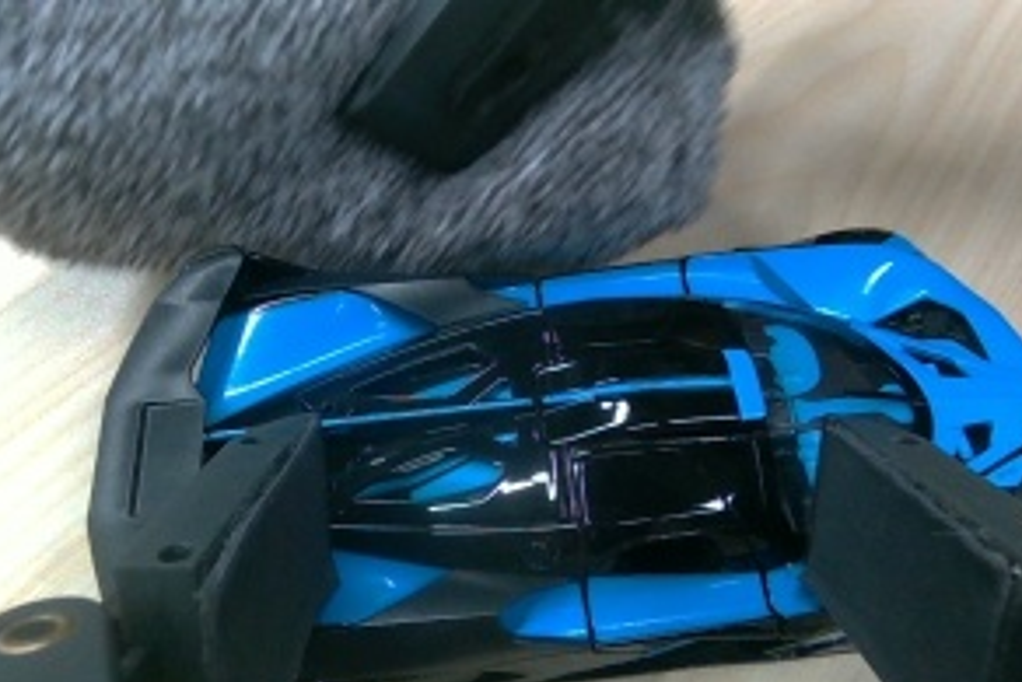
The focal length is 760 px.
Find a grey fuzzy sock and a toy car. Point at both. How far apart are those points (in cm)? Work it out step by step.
Grey fuzzy sock: pixel (117, 127), depth ≈ 10.9 cm
Toy car: pixel (575, 414), depth ≈ 11.4 cm
Difference across the image ≈ 7.9 cm
Depth difference = 11.4 - 10.9 = 0.5 cm
Total distance = √(difference across the image² + depth difference²) = √(7.9² + 0.5²) = 7.9 cm
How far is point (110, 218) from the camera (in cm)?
11.9
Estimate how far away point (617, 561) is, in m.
0.11
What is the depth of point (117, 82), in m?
0.11
